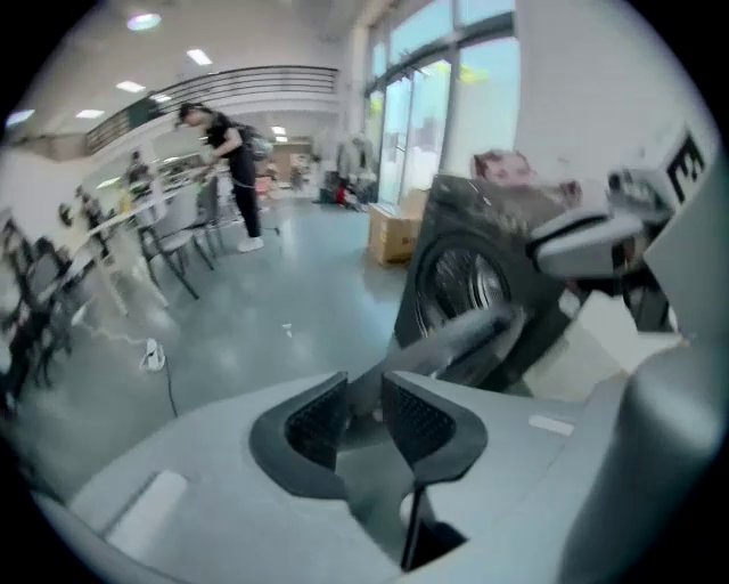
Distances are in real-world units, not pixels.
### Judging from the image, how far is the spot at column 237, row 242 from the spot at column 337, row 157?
approx. 9.1 feet

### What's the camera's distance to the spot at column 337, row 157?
approx. 10.2 feet

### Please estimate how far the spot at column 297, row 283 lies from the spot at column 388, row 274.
approx. 2.6 feet

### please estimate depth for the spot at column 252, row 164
approx. 4.0 feet

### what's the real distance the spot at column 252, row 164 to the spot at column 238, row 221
approx. 5.4 feet

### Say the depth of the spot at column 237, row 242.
approx. 5.9 feet

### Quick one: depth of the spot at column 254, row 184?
approx. 4.4 feet

